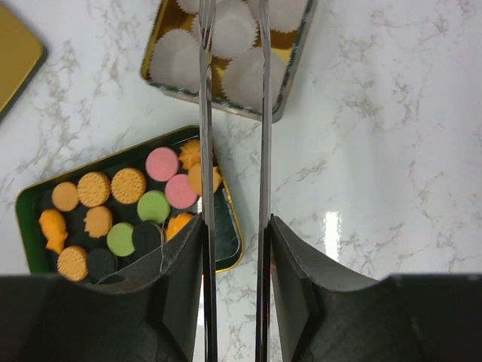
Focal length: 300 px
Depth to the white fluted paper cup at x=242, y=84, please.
13.8 inches

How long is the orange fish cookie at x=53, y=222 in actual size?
2.4 inches

